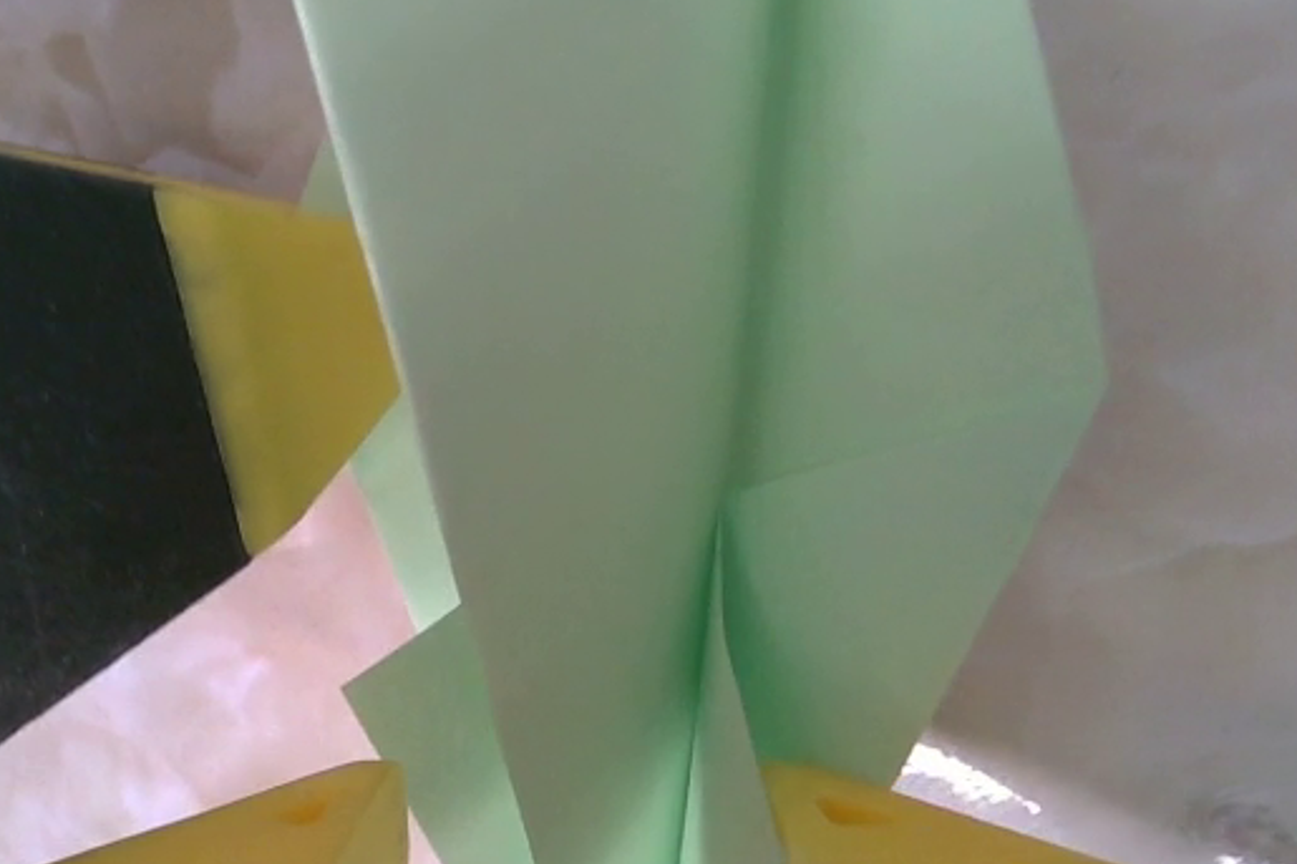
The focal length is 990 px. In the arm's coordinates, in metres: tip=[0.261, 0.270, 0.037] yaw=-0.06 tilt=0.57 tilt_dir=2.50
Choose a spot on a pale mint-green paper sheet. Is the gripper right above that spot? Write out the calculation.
Pale mint-green paper sheet: at (829, 358)
Going straight down, the gripper lands at: (593, 791)
Error right in the picture ≈ 0.017 m
Error up in the picture ≈ 0.041 m
Picture right, in the arm's axes = (cos(yaw), sin(yaw)) = (cos(-0.06), sin(-0.06)) = (0.998, -0.060)
Picture up, in the arm's axes = (-sin(yaw), cos(yaw)) = (0.060, 0.998)
Move = error right × picture right + error up × picture up = 0.017 × (0.998, -0.060) + 0.041 × (0.060, 0.998) = (0.019, 0.040) m
New position = tip + move = (0.261, 0.270) + (0.019, 0.040) = (0.280, 0.310) m
Distance to move = √(0.019² + 0.040²) = 0.044 m
Lined up (within 0.02 m)? 0.044 ≥ 0.02, so no
